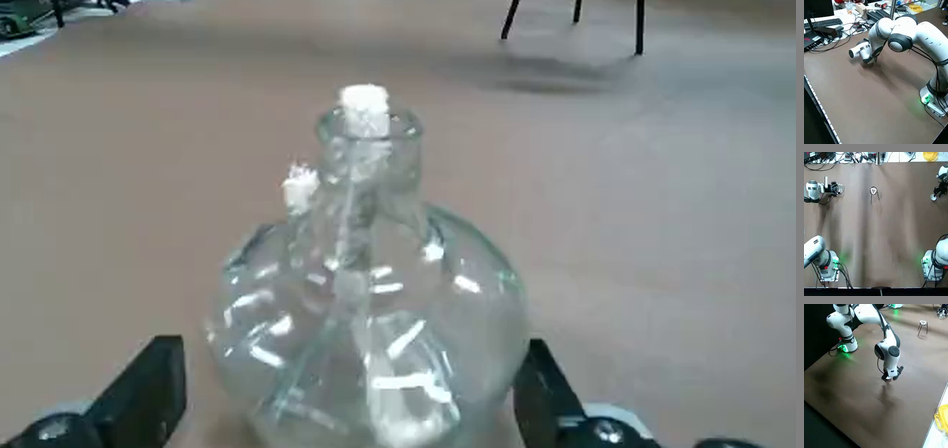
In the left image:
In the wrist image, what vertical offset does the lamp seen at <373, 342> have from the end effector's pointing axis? In the end effector frame, the vertical misalignment between the approach axis and the lamp seen at <373, 342> is 1.8cm up.
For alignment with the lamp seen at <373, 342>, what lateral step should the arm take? I need to move sideways to line up with the lamp seen at <373, 342>, and the move is 0.7cm to the right.
